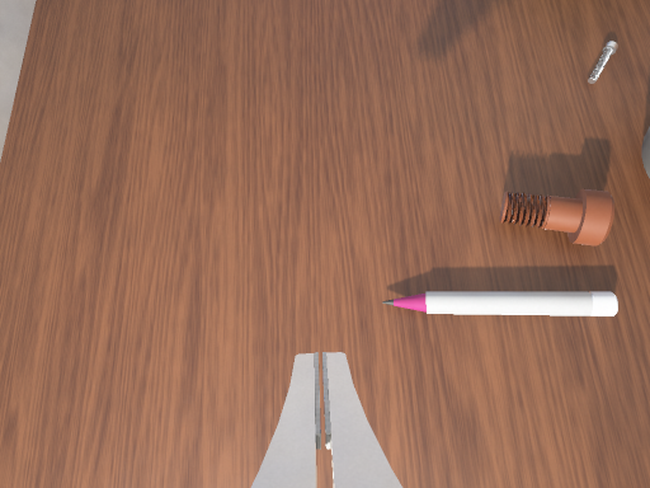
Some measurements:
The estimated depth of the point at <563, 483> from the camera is 16.9 cm.
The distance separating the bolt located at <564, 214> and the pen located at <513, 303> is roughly 4.5 cm.
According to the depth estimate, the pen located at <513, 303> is 18.4 cm from the camera.
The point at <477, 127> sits 22.4 cm from the camera.
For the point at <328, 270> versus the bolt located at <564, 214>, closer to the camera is the bolt located at <564, 214>.
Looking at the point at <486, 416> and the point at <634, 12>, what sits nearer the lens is the point at <486, 416>.
